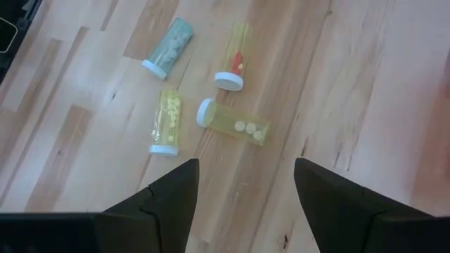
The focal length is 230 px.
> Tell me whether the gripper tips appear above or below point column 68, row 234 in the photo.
above
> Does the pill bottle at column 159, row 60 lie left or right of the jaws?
left
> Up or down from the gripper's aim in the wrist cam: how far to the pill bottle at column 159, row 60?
up: 1.5 in
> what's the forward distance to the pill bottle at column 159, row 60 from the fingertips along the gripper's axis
about 5.8 in
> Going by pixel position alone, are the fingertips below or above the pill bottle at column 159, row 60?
below
